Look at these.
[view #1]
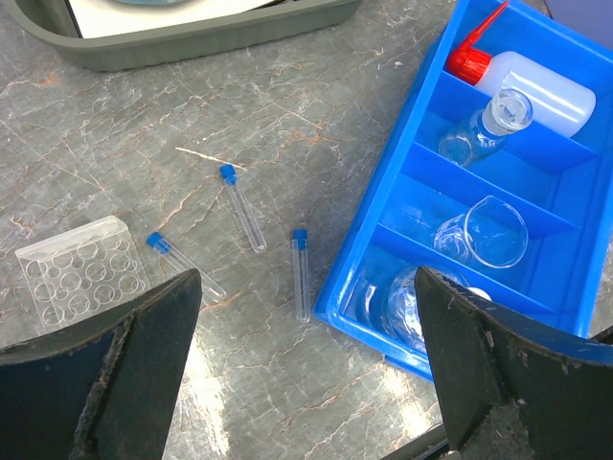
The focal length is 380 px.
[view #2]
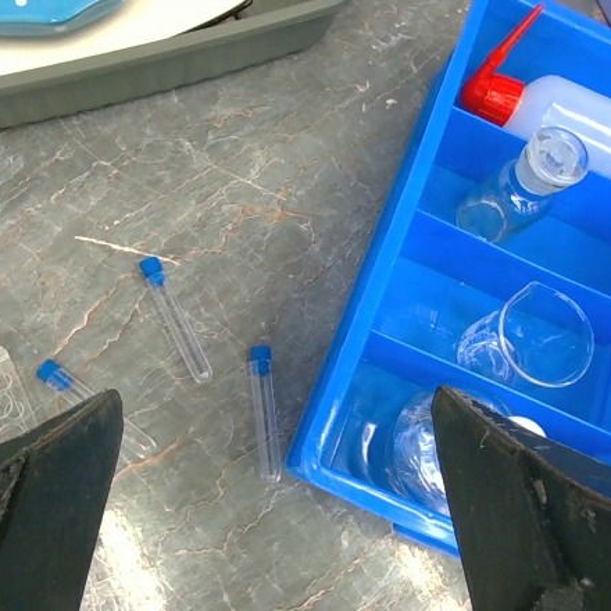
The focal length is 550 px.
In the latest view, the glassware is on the right.
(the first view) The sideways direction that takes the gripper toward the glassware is right.
